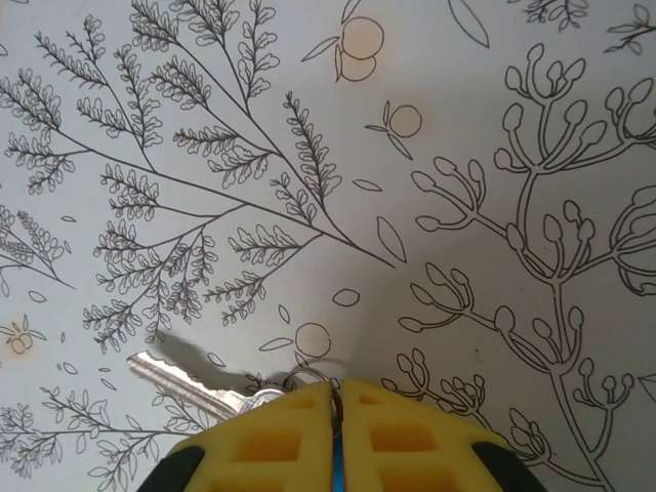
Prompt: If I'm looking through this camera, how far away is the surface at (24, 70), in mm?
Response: About 110 mm.

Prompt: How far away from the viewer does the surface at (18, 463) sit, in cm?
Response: Looks like 12.9 cm.

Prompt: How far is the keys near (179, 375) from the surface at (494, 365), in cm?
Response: Looks like 8.1 cm.

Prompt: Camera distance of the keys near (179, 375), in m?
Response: It's 0.109 m away.

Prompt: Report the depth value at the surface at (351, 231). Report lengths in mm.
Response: 92 mm, roughly.

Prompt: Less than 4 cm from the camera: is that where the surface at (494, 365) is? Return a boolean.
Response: False

